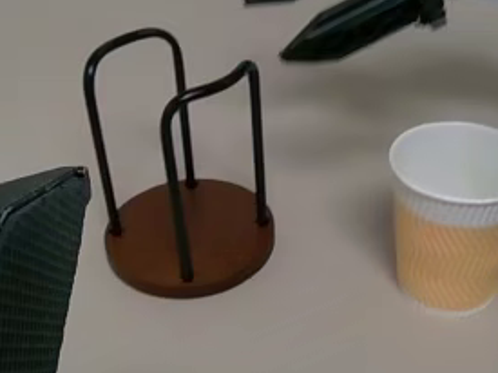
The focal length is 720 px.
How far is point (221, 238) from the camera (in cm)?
40.8
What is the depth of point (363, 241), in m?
0.418
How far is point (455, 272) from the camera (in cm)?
35.4
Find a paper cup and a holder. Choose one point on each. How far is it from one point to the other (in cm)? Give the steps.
Paper cup: at (462, 174), depth ≈ 37.4 cm
Holder: at (192, 238), depth ≈ 41.0 cm
Offset across the image ≈ 14.9 cm
Depth offset = 41.0 - 37.4 = 3.6 cm
Straight-line distance = √(offset across the image² + depth offset²) = √(14.9² + 3.6²) = 15.3 cm
